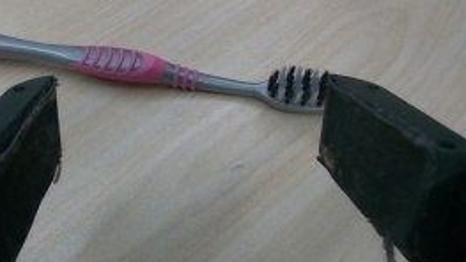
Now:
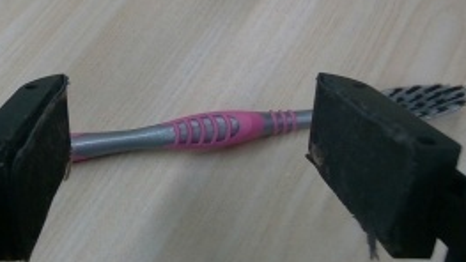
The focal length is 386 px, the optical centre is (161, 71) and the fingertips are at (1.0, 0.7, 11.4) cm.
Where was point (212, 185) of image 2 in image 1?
[101, 114]
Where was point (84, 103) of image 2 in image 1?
[18, 18]
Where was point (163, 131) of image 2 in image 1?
[75, 52]
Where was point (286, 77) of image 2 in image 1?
[205, 48]
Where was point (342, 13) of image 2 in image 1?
[277, 13]
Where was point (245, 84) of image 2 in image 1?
[167, 43]
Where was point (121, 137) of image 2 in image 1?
[35, 47]
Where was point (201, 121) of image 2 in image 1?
[110, 51]
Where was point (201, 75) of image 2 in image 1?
[132, 25]
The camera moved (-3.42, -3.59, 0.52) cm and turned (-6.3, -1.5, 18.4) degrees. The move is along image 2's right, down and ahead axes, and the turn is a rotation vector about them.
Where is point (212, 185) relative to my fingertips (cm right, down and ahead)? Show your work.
Same point in image 1: (101, 114)
Lens distortion: small
Without the rotation = (101, 114) rotated by (6.3, 1.5, -18.4) degrees = (121, 87)
Parallax in y = 87 - 185 = -98 px
Pixels from centre = 87 - 71 = 16 px
Depth = (focal length * move down - pixels from centre * move ahead) / parallax = (386 * (-3.59) - 16 * 0.52) / (-98) = (-1385.74 - 8.32) / (-98) = -1394.06 / (-98) = 14.2 cm
Right of the camera = (x - centre x) * depth / focal length = (212 - 161) * 14.2 / 386 = 1.9 cm
Down from the camera = (y - centre y) * depth / focal length = (185 - 71) * 14.2 / 386 = 4.2 cm
Offset = (right, down, depth) - fingertips = (1.9, 4.2, 14.2) - (1.0, 0.7, 11.4) = (0.9, 3.5, 2.8) cm
Between the fingers? no
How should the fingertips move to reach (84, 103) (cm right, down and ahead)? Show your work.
Same point in image 1: (18, 18)
Lens distortion: small
Without the rotation = (18, 18) rotated by (6.3, 1.5, -18.4) degrees = (11, 22)
Parallax in y = 22 - 103 = -81 px
Pixels from centre = 22 - 71 = -49 px
Depth = (focal length * move down - pixels from centre * move ahead) / parallax = (386 * (-3.59) - (-49) * 0.52) / (-81) = (-1385.74 - (-25.48)) / (-81) = -1360.26 / (-81) = 16.8 cm
Right of the camera = (x - centre x) * depth / focal length = (84 - 161) * 16.8 / 386 = -3.4 cm
Down from the camera = (y - centre y) * depth / focal length = (103 - 71) * 16.8 / 386 = 1.4 cm
Offset = (right, down, depth) - fingertips = (-3.4, 1.4, 16.8) - (1.0, 0.7, 11.4) = (-4.4, 0.7, 5.4) cm
Between the fingers? no
